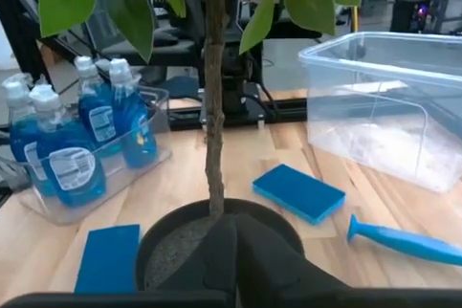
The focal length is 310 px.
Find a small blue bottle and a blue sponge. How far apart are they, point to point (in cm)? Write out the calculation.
Small blue bottle: at (22, 114), depth ≈ 41.2 cm
Blue sponge: at (311, 199), depth ≈ 38.8 cm
Offset across the image ≈ 39.4 cm
Depth offset = 41.2 − 38.8 = 2.4 cm
Straight-line distance = √(offset across the image² + depth offset²) = √(39.4² + 2.4²) = 39.5 cm
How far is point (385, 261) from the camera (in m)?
0.312
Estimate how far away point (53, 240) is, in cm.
39.4
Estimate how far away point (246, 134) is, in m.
0.577
